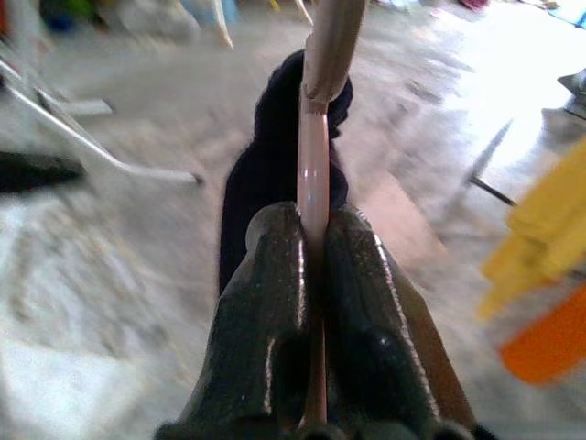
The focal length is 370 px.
Between the spot at (325, 181) and the spot at (501, 347), the lens is nearest to the spot at (325, 181).
Of the two, the spot at (491, 350) and the spot at (351, 259), the farther is the spot at (491, 350).
Along the camera's viewing axis, the spot at (558, 398) is 848 mm out.
